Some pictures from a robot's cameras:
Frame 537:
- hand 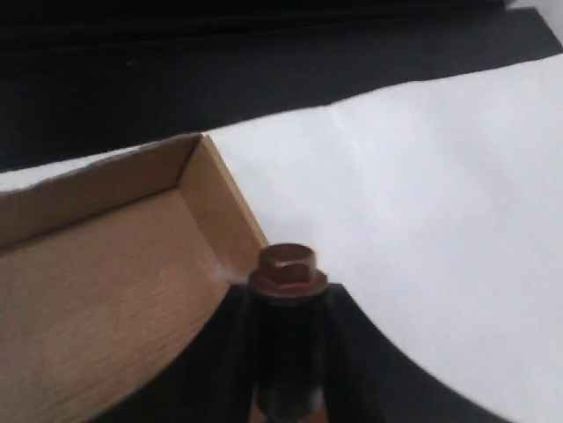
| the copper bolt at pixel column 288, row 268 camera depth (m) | 0.102 |
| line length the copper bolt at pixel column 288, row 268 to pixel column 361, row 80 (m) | 0.232 |
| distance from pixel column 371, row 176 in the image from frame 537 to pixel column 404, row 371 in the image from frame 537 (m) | 0.207 |
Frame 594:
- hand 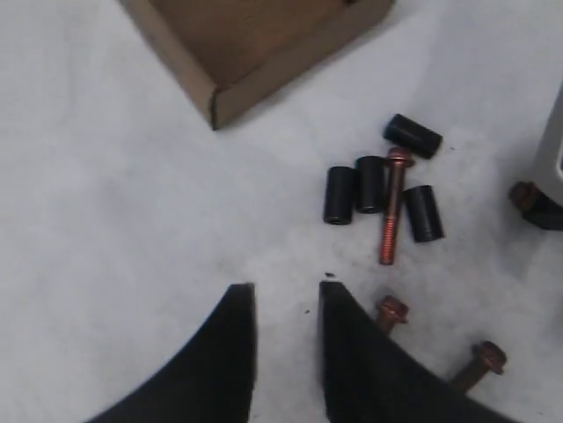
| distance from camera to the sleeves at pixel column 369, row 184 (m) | 0.263 |
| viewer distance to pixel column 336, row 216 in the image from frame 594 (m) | 0.257 |
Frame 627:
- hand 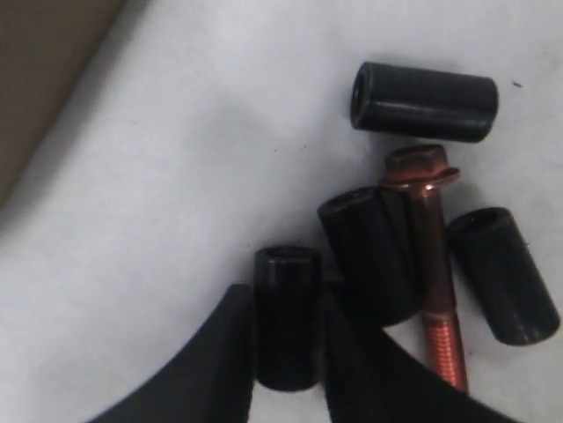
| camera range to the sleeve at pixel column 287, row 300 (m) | 0.103 |
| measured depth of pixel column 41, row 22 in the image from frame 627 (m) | 0.087 |
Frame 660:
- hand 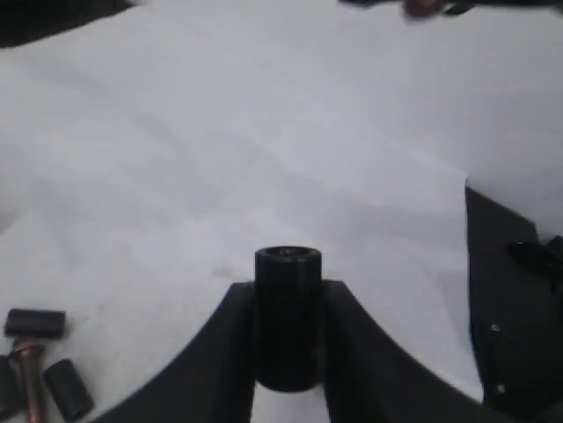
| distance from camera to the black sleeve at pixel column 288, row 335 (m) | 0.104 |
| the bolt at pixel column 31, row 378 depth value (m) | 0.264 |
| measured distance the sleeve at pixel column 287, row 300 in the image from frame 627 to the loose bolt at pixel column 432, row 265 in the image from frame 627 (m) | 0.038 |
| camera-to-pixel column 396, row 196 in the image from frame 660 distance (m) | 0.576 |
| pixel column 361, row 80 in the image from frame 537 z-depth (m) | 0.306 |
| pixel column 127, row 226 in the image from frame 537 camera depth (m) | 0.202 |
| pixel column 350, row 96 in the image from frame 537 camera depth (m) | 0.295 |
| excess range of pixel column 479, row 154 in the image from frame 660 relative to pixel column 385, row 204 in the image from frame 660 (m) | 0.093 |
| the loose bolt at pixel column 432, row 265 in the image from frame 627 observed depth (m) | 0.111 |
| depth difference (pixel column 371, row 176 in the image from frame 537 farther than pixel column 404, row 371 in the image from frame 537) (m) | 0.200 |
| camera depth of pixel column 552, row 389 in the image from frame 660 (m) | 0.372 |
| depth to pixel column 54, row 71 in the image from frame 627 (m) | 0.101 |
